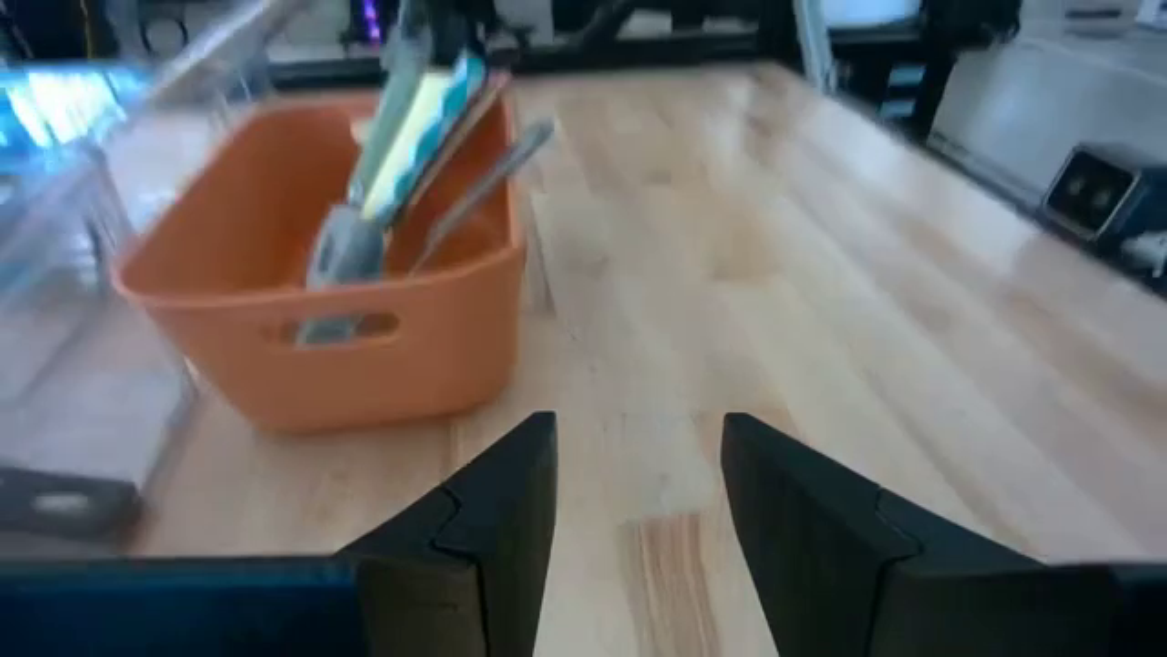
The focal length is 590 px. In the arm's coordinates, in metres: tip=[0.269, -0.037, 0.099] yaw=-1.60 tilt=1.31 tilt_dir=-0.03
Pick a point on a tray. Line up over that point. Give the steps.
Tray: pixel (330, 294)
Where the gripper would land: below the image
Error right in the image ≈ -0.095 m
Error up in the image ≈ 0.085 m
Image right, in the arm's axes = (cos(yaw), sin(yaw)) = (cos(-1.60), sin(-1.60)) = (-0.029, -1.000)
Image up, in the arm's axes = (-sin(yaw), cos(yaw)) = (1.000, -0.029)
Move = error right * image right + error up * image up = -0.095 * (-0.029, -1.000) + 0.085 * (1.000, -0.029) = (0.088, 0.093) m
Goal = tip + move = (0.269, -0.037) + (0.088, 0.093) = (0.357, 0.056) m
Distance to move = sqrt(0.088^2 + 0.093^2) = 0.128 m
Lined up before the move (within 0.02 m)? 0.128 >= 0.02, so no
